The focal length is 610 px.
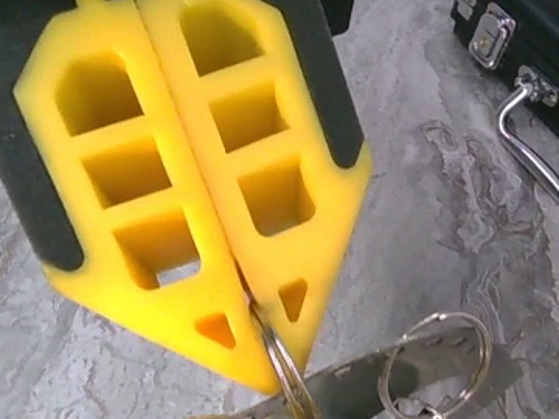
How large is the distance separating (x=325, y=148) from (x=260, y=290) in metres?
0.024

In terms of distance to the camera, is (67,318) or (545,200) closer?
(67,318)

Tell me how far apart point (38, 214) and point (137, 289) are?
0.017m

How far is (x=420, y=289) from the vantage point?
0.310m

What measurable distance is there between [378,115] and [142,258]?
31.0 centimetres

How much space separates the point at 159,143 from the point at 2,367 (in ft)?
0.725

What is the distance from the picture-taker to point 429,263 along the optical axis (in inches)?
12.64

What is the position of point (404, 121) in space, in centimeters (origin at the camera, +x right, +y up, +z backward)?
(8.1, 5.7, -38.8)

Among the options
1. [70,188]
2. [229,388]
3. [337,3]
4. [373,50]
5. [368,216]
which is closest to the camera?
[70,188]

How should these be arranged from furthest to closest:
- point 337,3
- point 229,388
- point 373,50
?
point 373,50, point 229,388, point 337,3

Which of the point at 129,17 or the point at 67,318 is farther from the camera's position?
the point at 67,318

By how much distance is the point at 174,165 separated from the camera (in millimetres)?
90

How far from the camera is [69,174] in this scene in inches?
3.48

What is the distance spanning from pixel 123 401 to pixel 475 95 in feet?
0.979

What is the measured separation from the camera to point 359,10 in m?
0.461

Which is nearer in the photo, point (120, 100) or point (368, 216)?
point (120, 100)

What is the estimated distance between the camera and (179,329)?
9.2cm

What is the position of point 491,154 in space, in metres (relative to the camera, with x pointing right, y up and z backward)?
(0.136, 0.035, -0.377)

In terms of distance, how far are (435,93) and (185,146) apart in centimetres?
34.7

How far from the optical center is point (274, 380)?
3.70 inches

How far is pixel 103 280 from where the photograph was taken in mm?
90

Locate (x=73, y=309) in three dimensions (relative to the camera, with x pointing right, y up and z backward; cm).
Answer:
(-9.4, -4.6, -29.0)

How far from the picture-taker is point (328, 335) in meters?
0.290
